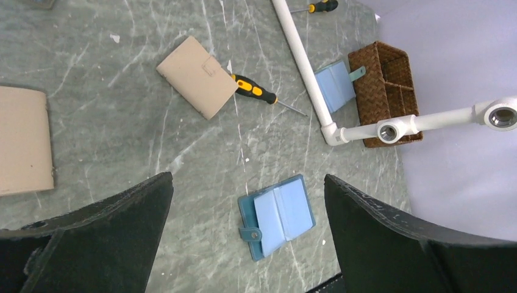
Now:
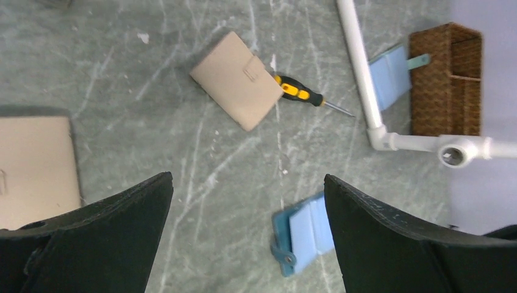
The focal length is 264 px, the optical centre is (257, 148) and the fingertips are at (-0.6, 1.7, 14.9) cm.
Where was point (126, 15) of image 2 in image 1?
[100, 20]
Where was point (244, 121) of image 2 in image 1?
[205, 111]
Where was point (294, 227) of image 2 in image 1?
[259, 212]
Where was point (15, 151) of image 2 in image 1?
out of view
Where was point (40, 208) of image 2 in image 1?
[12, 169]
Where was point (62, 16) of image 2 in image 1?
[45, 16]
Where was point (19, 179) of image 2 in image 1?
out of view
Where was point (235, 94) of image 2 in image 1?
[196, 88]
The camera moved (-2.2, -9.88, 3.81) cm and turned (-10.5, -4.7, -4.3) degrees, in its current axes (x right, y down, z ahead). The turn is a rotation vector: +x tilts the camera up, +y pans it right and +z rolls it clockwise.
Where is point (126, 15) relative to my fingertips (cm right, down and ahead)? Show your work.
Same point in image 1: (100, 20)
Lens distortion: small
Without the rotation = (100, 20) rotated by (10.5, 4.7, 4.3) degrees = (124, -51)
Parallax in y = -51 − 15 = -66 px
Pixels from centre = -51 − 148 = -199 px
Depth = (focal length × move down − pixels from centre × move ahead) ÷ parallax = (264 × (-9.88) − (-199) × 3.81) ÷ (-66) = (-2608.32 − (-758.19)) ÷ (-66) = -1850.13 ÷ (-66) = 28.0 cm
Right of the camera ≈ -14.1 cm
Down from the camera ≈ -14.2 cm
Offset = (right, down, depth) − fingertips = (-14.1, -14.2, 28.0) − (-0.6, 1.7, 14.9) = (-13.5, -15.9, 13.1) cm
Would the fingertips close on that exact spot? no
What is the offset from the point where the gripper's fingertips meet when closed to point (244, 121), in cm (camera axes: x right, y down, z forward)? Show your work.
Same point in image 1: (205, 111)
Lens distortion: small
Without the rotation = (205, 111) rotated by (10.5, 4.7, 4.3) degrees = (230, 57)
Parallax in y = 57 − 121 = -64 px
Pixels from centre = 57 − 148 = -91 px
Depth = (focal length × move down − pixels from centre × move ahead) ÷ parallax = (264 × (-9.88) − (-91) × 3.81) ÷ (-64) = (-2608.32 − (-346.71)) ÷ (-64) = -2261.61 ÷ (-64) = 35.3 cm
Right of the camera = (x − centre x) × depth ÷ focal length = (244 − 257) × 35.3 ÷ 264 = -1.7 cm
Down from the camera = (y − centre y) × depth ÷ focal length = (121 − 148) × 35.3 ÷ 264 = -3.6 cm
Offset = (right, down, depth) − fingertips = (-1.7, -3.6, 35.3) − (-0.6, 1.7, 14.9) = (-1.1, -5.3, 20.4) cm
Would the fingertips close on that exact spot? no
